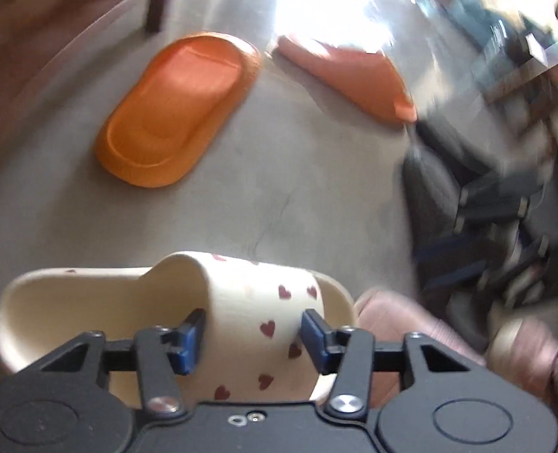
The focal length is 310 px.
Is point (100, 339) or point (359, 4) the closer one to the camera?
point (100, 339)

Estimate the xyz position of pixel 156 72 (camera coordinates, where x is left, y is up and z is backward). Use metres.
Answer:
(0.107, 0.140, -0.238)

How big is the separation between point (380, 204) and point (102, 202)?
303 mm

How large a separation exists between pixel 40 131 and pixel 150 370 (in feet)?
0.944

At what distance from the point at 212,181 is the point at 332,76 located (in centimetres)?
23.8

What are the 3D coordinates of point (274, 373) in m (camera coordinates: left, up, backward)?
(0.002, -0.065, -0.128)

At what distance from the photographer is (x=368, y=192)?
14.44 inches

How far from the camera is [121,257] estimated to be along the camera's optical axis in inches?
8.52

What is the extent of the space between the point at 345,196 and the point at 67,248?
0.930 ft

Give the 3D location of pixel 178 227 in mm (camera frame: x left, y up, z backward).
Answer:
(83, -1, -248)

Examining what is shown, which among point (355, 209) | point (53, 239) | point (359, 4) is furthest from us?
point (359, 4)

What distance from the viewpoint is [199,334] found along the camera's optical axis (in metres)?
0.110

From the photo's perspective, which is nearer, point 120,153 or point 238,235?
point 120,153

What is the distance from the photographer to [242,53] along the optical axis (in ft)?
0.885

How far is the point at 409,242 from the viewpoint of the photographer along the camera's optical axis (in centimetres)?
35.3

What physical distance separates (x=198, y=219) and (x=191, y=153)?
2.31 inches

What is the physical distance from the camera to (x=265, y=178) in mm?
310

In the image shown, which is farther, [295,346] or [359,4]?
[359,4]

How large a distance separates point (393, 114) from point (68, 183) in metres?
0.412

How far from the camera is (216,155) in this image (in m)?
0.297

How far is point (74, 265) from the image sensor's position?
0.197 metres

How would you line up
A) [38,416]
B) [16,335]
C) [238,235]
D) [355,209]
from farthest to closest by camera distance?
[355,209], [238,235], [16,335], [38,416]

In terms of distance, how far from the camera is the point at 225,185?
0.939 feet
